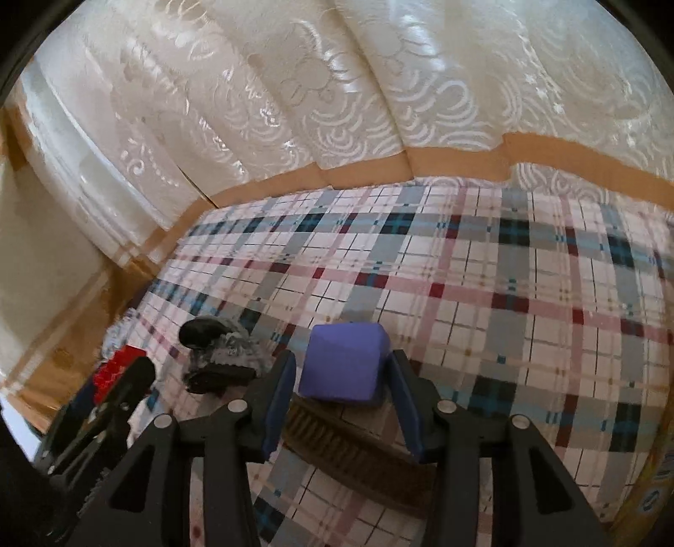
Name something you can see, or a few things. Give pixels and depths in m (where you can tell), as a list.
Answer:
- red brick (111, 370)
- purple cube (343, 362): 0.112 m
- yellow box (657, 484)
- brown wooden brush (337, 446): 0.104 m

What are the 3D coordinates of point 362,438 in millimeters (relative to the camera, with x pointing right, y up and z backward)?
(10, -67, -102)

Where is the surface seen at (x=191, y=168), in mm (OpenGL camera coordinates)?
(-210, 172, -294)

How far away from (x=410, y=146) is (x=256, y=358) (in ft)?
0.608

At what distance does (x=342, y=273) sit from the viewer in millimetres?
177

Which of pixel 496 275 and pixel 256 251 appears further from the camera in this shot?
pixel 256 251

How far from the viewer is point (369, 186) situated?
0.739 feet

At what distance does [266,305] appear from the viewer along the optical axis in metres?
0.189

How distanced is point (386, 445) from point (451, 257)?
11.2 cm

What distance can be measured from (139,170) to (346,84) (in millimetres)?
363

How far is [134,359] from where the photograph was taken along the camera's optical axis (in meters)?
0.114

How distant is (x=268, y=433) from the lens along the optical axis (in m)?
0.067

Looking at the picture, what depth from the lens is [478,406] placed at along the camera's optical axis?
0.318 ft

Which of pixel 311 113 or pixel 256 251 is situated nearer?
pixel 311 113

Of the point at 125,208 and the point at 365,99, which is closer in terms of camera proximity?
the point at 365,99

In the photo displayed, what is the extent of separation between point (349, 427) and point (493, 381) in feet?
0.234

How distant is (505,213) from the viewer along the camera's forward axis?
0.148m

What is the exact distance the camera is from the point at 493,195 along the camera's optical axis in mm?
161
